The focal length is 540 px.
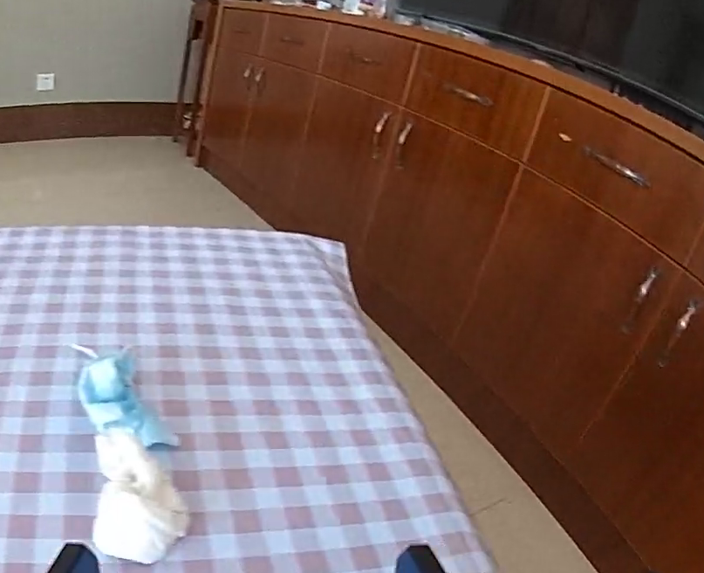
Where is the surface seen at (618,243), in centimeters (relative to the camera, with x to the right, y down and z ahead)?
(47.1, -9.9, 86.3)

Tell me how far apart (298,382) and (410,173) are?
98.0 centimetres

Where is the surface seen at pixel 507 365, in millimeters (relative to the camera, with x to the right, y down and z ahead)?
(324, 149, 1068)

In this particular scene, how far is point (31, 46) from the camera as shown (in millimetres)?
1976

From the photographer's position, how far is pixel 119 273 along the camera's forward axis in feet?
1.396

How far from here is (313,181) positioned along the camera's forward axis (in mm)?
1574

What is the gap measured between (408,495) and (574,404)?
76.1 cm

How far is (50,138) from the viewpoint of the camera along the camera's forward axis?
7.386ft

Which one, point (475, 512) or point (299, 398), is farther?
point (475, 512)

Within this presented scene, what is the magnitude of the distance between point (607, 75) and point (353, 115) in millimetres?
673

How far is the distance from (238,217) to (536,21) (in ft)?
3.826

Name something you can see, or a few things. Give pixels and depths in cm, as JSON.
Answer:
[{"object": "long wooden sideboard", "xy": [606, 240], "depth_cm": 88.1}, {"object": "crumpled blue mask", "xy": [118, 397], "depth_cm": 25.7}, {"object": "crumpled white tissue", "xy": [140, 511], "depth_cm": 20.2}]

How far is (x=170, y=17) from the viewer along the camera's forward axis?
2.283 m

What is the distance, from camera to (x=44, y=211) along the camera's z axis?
156.2 cm

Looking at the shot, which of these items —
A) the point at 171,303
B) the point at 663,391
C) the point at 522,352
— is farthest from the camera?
the point at 522,352

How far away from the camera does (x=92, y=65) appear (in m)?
2.199

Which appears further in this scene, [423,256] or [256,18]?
[256,18]

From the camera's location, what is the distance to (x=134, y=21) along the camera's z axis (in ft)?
7.198
